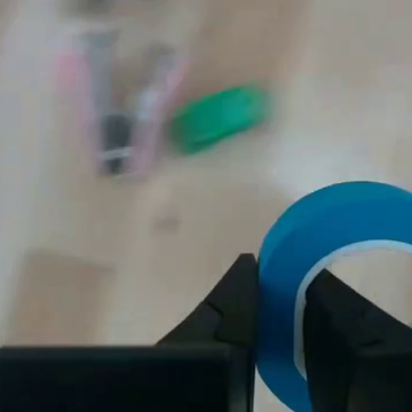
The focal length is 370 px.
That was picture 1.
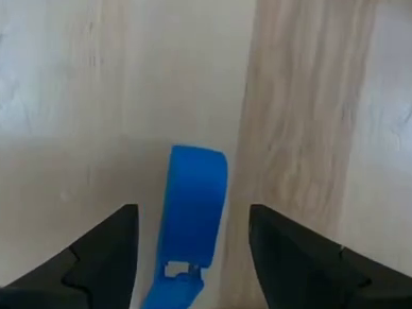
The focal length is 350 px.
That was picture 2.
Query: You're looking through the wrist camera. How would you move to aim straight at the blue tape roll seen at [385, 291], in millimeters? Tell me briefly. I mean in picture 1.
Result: You'd go 60 millimetres right and 46 millimetres down.
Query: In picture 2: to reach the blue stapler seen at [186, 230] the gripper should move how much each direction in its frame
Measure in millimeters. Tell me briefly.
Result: Estimate: 3 millimetres left, 5 millimetres down and 0 millimetres forward.
